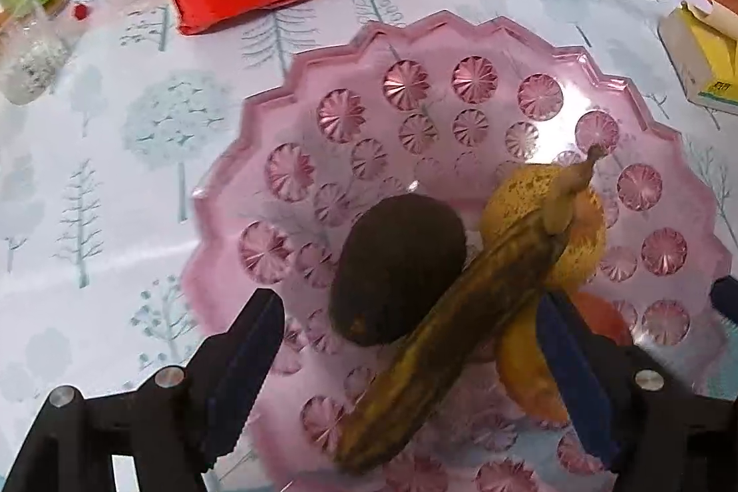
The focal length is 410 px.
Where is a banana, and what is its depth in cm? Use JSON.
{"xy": [498, 283], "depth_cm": 15.8}
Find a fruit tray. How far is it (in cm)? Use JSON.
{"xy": [438, 106], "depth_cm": 24.4}
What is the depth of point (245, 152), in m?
0.182
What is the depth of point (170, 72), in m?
0.273
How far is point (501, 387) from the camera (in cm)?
20.0
